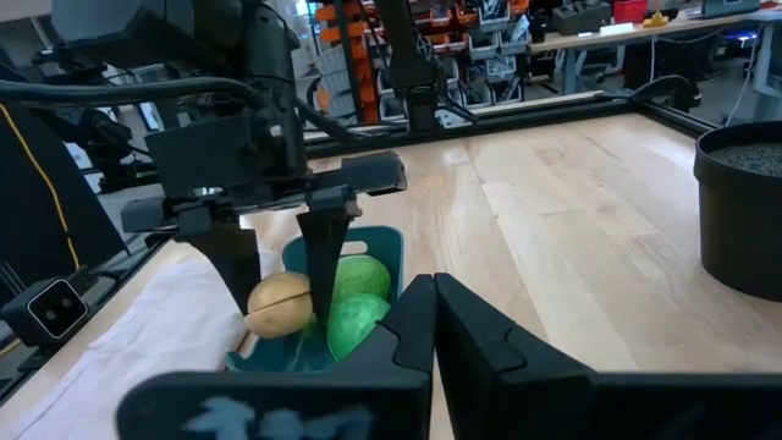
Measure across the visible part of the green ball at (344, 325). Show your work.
Physical span ≈ 4.5 cm
Opposite edges: (328, 342), (374, 296)
Apparent span = √((374 − 328)² + (342 − 296)²) = 65 px
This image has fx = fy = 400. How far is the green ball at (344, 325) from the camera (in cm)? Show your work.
Distance = focal length × physical span / apparent span = 400 × 4.5 / 65 = 27.7 cm
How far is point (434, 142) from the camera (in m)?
0.719
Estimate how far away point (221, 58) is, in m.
0.226
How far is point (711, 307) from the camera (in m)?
0.280
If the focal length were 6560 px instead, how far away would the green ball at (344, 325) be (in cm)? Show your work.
Distance = focal length × physical span / apparent span = 6560 × 4.5 / 65 = 454.2 cm
